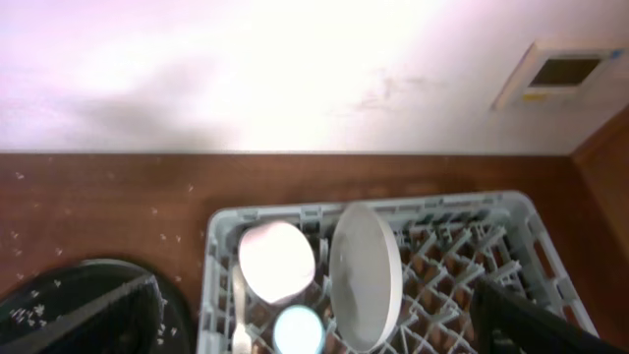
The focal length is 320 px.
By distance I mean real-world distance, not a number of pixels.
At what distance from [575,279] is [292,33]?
60.5cm

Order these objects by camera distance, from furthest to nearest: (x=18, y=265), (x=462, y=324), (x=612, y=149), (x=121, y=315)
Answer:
(x=612, y=149)
(x=18, y=265)
(x=462, y=324)
(x=121, y=315)

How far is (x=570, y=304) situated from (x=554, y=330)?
48.5cm

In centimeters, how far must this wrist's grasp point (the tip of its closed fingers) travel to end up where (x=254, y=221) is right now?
42.0

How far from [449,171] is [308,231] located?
0.320 m

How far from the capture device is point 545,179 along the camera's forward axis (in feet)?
2.096

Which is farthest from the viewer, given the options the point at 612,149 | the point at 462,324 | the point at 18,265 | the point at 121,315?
the point at 612,149

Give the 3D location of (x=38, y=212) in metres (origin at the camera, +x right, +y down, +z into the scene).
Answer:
(-0.509, 0.068, 0.589)

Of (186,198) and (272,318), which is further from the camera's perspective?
(186,198)

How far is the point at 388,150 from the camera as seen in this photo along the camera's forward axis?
0.665 metres

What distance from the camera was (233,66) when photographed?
1.612 feet

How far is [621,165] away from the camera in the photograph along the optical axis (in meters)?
0.572

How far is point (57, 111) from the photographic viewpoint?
22.45 inches

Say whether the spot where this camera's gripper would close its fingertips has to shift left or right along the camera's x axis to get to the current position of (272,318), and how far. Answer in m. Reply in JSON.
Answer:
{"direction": "left", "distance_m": 0.058}

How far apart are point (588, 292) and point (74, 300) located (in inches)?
32.64

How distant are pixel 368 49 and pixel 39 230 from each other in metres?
0.648

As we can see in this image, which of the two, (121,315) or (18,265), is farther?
(18,265)

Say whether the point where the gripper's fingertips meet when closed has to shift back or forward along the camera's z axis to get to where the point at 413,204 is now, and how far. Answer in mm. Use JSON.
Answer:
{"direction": "forward", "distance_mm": 398}

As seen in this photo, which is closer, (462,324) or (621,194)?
(462,324)

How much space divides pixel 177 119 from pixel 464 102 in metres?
0.515

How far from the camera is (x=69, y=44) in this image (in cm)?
45.9

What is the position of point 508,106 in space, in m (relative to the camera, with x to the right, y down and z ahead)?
(0.347, -0.123, 0.558)

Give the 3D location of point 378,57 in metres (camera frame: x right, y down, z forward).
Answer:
(0.101, -0.178, 0.477)

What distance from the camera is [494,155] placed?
2.202 feet

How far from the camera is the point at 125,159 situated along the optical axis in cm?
65.8

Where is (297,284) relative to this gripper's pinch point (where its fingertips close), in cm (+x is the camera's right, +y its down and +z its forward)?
(-1.9, 11.0, 33.3)

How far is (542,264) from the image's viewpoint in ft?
1.613
